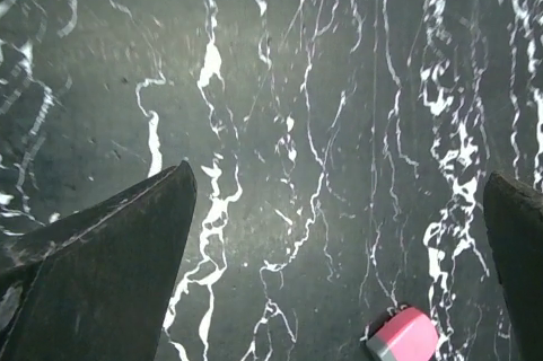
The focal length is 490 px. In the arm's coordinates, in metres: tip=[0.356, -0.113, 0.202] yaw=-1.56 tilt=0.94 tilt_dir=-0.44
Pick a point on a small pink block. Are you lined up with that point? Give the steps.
Small pink block: pixel (402, 345)
Spot straight below the gripper: (191, 126)
Offset right in the picture ≈ 0.152 m
Offset up in the picture ≈ -0.176 m
Picture right, in the arm's axes = (cos(yaw), sin(yaw)) = (cos(-1.56), sin(-1.56)) = (0.011, -1.000)
Picture up, in the arm's axes = (-sin(yaw), cos(yaw)) = (1.000, 0.011)
Move = offset right × picture right + offset up × picture up = 0.152 × (0.011, -1.000) + (-0.176) × (1.000, 0.011) = (-0.174, -0.154) m
New position = tip + move = (0.356, -0.113) + (-0.174, -0.154) = (0.182, -0.267) m
Distance to move = √((-0.174)² + (-0.154)²) = 0.232 m
Lined up (within 0.02 m)? 0.232 ≥ 0.02, so no
